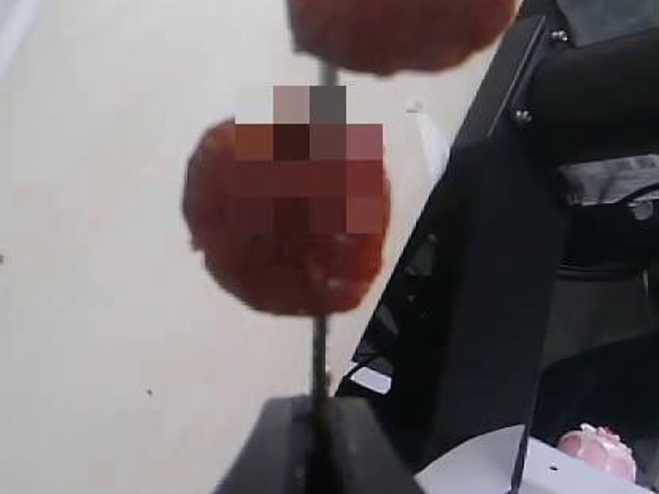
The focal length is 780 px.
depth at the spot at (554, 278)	0.525 m
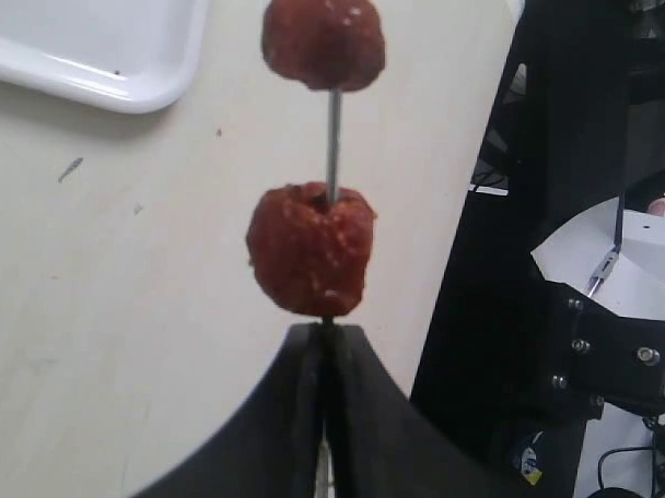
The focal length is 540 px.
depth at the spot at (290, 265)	0.100 m
